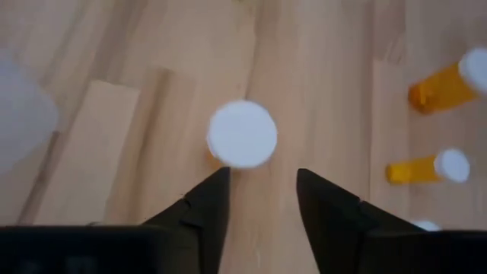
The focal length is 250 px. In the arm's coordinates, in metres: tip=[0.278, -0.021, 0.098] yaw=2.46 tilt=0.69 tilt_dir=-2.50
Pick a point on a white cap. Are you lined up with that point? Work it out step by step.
White cap: at (242, 132)
Where the gripper would land, going straight down: (232, 201)
Error right in the picture ≈ -0.003 m
Error up in the picture ≈ 0.039 m
Picture right, in the arm's axes = (cos(yaw), sin(yaw)) = (cos(2.46), sin(2.46)) = (-0.777, 0.630)
Picture up, in the arm's axes = (-sin(yaw), cos(yaw)) = (-0.630, -0.777)
Move = error right × picture right + error up × picture up = -0.003 × (-0.777, 0.630) + 0.039 × (-0.630, -0.777) = (-0.022, -0.032) m
New position = tip + move = (0.278, -0.021) + (-0.022, -0.032) = (0.256, -0.053) m
Length of the move = √((-0.022)² + (-0.032)²) = 0.039 m
Lined up (within 0.02 m)? 0.039 ≥ 0.02, so no
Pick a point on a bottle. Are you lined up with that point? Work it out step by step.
Bottle: at (455, 86)
Where the gripper would land, going straight down: (232, 201)
Error right in the picture ≈ 0.212 m
Error up in the picture ≈ 0.108 m
Picture right, in the arm's axes = (cos(yaw), sin(yaw)) = (cos(2.46), sin(2.46)) = (-0.777, 0.630)
Picture up, in the arm's axes = (-sin(yaw), cos(yaw)) = (-0.630, -0.777)
Move = error right × picture right + error up × picture up = 0.212 × (-0.777, 0.630) + 0.108 × (-0.630, -0.777) = (-0.233, 0.050) m
New position = tip + move = (0.278, -0.021) + (-0.233, 0.050) = (0.045, 0.029) m
Length of the move = √((-0.233)² + 0.050²) = 0.238 m
Lined up (within 0.02 m)? 0.238 ≥ 0.02, so no
